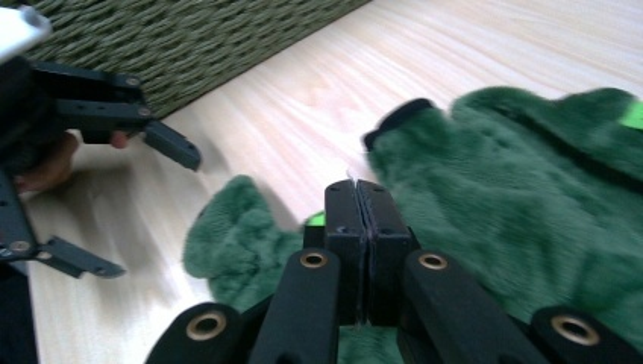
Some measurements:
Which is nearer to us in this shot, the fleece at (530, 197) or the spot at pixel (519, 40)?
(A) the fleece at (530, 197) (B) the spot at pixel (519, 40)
(A)
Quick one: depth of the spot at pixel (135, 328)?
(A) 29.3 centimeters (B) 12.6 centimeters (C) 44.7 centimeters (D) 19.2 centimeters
(D)
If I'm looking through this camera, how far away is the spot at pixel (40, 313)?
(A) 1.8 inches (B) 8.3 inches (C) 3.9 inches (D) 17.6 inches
(B)
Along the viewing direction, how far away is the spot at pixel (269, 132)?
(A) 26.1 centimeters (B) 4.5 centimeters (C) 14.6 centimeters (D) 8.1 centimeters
(A)
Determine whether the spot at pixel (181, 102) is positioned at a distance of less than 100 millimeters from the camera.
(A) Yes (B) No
(B)
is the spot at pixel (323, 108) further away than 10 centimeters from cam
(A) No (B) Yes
(B)
